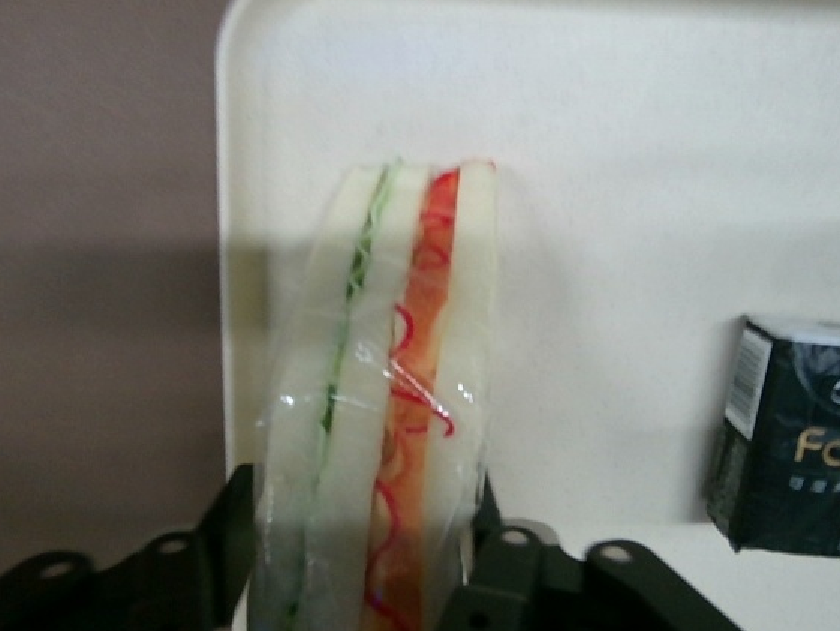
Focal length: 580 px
### Is the tray at (x=625, y=153) on the gripper's right or left side?
Right.

### how far to strafe and how far to raise or lower to aim at the black packet at (x=812, y=438)
Use mm.
127 mm to the right; 7 mm up.

### left/right + up/down from the tool axis to the sandwich at (x=378, y=406)
Use mm.
1 mm to the left; 31 mm up.

### How much up-down offset separates the tray at (x=625, y=153) from the TCP's approach line in the tool frame (mm)?
92 mm up.

